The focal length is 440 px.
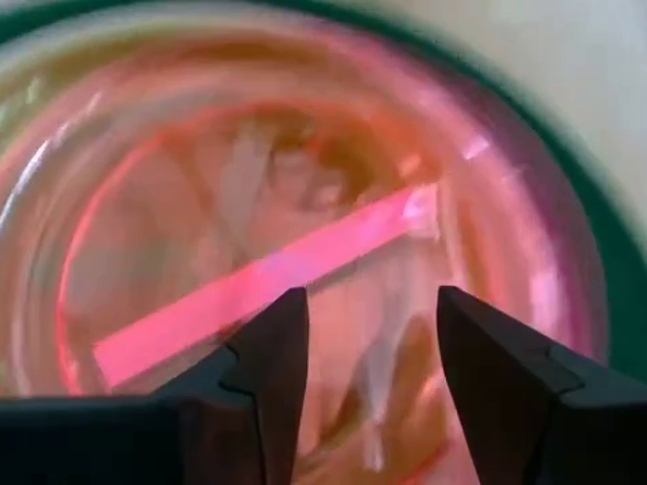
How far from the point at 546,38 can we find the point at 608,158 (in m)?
0.075

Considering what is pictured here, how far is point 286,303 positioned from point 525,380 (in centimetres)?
4.9

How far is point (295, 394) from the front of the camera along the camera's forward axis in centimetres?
9.2

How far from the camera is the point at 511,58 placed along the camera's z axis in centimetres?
22.0

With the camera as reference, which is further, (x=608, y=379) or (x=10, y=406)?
(x=608, y=379)

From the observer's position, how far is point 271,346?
74 mm

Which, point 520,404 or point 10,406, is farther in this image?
point 520,404

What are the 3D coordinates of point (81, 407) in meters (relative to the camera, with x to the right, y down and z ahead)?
(-0.020, 0.014, 0.037)

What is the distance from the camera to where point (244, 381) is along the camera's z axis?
0.207 feet

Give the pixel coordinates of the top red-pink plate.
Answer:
(341, 243)

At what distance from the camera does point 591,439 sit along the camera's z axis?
0.175 feet

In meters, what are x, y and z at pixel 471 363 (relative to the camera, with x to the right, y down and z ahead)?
(0.029, 0.024, 0.086)

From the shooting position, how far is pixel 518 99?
0.210m

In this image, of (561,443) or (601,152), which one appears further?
(601,152)

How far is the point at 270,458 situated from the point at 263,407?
12 mm

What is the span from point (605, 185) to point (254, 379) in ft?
0.647

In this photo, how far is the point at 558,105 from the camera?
0.698ft

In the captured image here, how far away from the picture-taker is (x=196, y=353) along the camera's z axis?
0.405 feet
